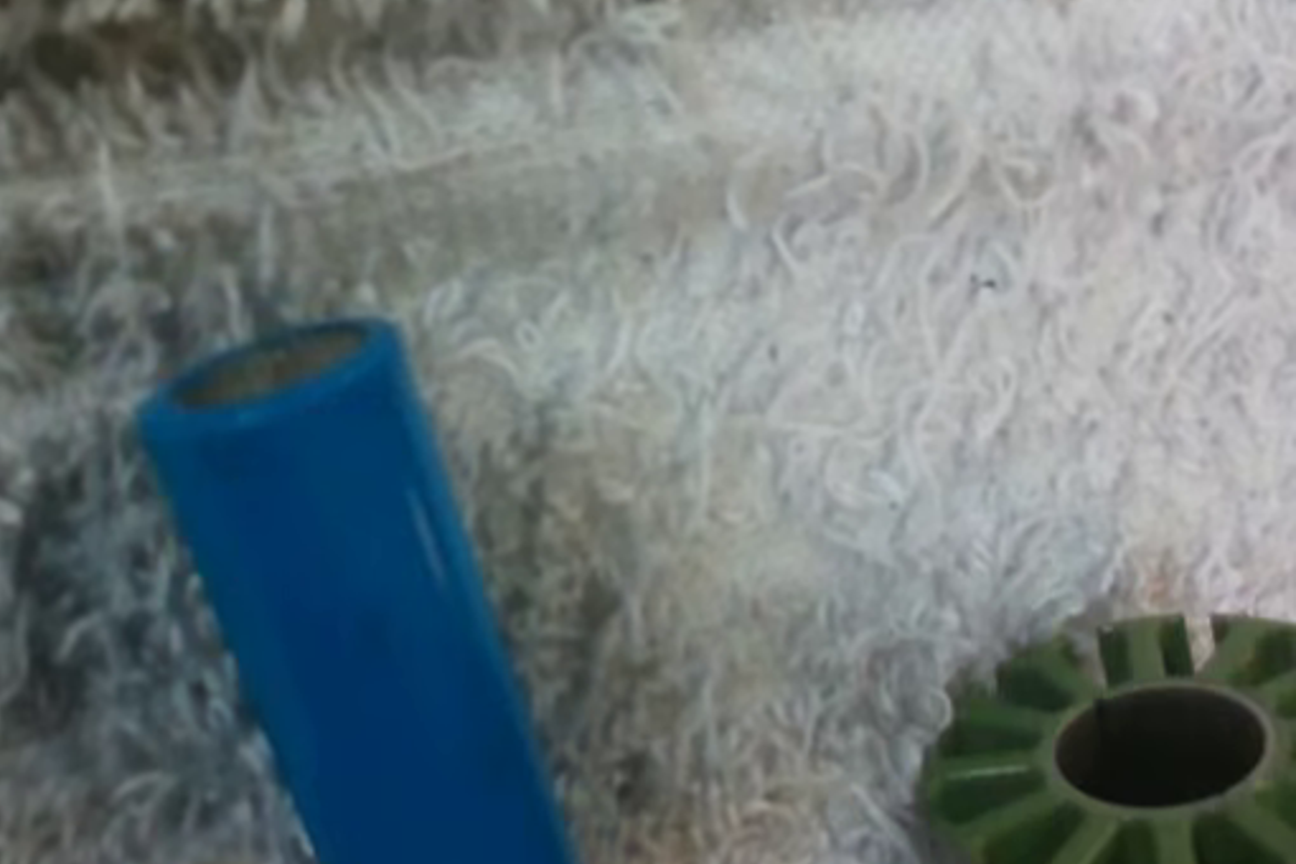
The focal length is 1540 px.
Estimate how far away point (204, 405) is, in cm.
9.8
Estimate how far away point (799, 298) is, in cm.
12.7
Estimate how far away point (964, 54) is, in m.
0.13
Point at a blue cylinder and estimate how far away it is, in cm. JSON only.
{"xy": [293, 453], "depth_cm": 9.6}
